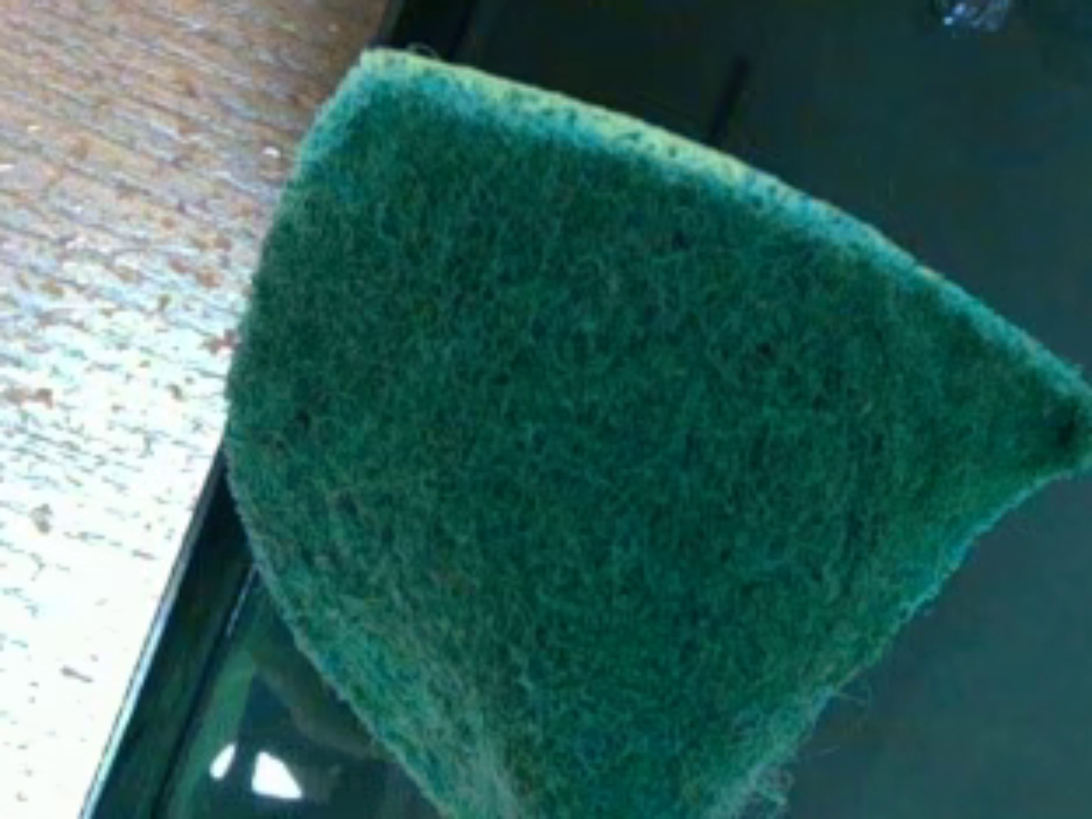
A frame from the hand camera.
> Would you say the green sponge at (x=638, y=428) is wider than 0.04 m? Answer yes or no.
Yes.
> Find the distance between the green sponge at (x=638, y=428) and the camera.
3.3 in.
